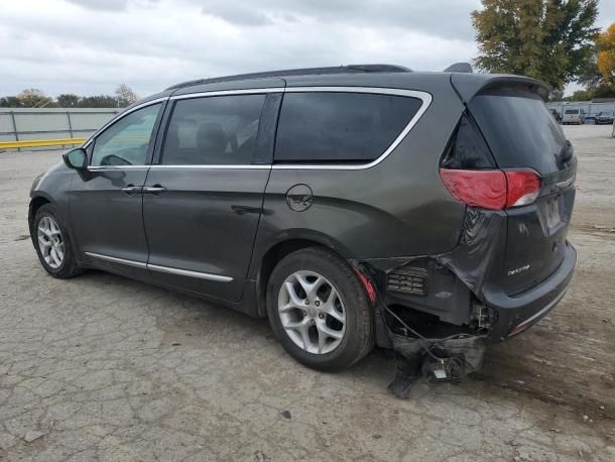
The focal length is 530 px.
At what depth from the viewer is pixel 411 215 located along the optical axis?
2788mm

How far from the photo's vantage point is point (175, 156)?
397 centimetres

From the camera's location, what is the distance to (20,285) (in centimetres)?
502

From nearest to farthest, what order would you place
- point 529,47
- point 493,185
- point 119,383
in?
1. point 493,185
2. point 119,383
3. point 529,47

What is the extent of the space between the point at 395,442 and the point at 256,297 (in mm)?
1332

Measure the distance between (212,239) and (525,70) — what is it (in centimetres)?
4406

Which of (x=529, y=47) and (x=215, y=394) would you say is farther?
(x=529, y=47)

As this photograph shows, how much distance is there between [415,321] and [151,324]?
2.12m

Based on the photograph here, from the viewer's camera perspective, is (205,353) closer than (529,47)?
Yes

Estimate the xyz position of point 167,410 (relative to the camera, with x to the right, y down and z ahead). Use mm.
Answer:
(-768, 984, 2922)

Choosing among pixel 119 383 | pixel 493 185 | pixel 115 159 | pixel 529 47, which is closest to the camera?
pixel 493 185

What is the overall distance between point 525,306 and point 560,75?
46.5 metres

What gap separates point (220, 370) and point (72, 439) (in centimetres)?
95

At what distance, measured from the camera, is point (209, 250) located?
372 centimetres

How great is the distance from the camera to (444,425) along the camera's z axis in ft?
9.08

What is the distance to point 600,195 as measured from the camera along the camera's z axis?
32.1 feet

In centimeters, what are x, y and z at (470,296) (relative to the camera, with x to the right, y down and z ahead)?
(84, 33, 273)

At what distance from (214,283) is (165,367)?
2.14 feet

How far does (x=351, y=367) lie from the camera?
336 centimetres

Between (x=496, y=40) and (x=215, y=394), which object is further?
(x=496, y=40)

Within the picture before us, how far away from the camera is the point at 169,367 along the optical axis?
3396 mm

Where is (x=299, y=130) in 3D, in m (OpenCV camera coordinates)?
(-0.05, -0.63, 3.33)

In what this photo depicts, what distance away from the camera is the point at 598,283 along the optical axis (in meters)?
4.84
